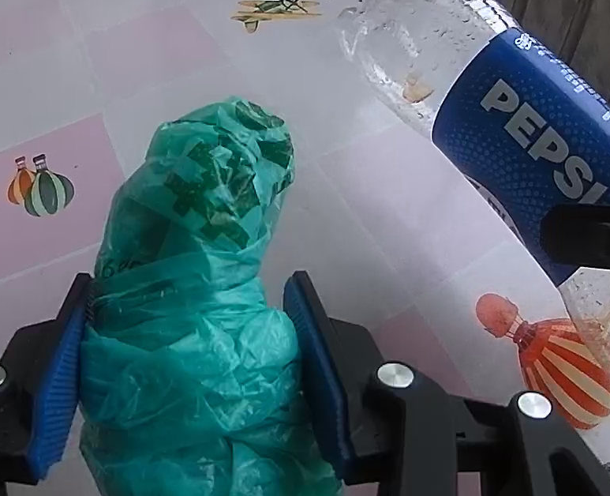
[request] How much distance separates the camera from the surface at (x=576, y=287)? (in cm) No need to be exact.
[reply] 16
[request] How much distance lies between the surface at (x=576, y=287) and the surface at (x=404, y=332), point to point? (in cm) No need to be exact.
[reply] 8
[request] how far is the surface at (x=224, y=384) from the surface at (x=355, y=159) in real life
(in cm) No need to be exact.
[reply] 21
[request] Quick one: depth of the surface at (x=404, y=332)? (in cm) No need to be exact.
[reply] 22
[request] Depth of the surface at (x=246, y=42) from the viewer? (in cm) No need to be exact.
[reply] 32
